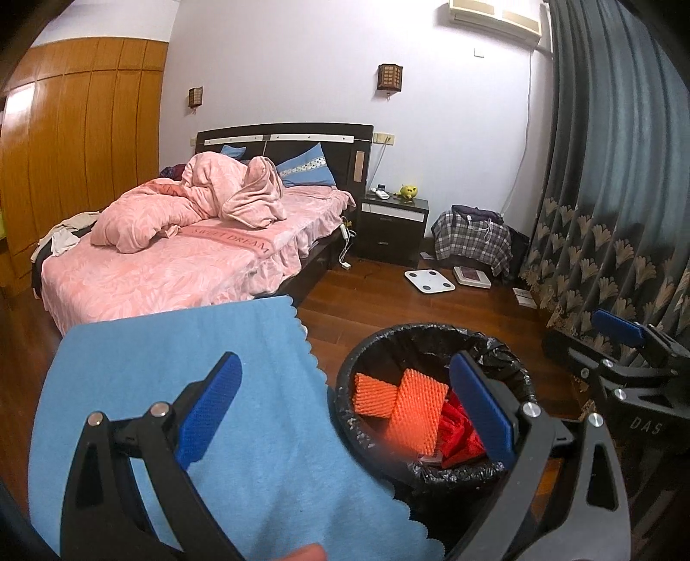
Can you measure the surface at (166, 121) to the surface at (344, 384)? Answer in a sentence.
It's about 3.79 m.

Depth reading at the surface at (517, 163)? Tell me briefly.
Close to 1.70 m.

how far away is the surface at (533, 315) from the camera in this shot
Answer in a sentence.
The depth is 1.56 m.

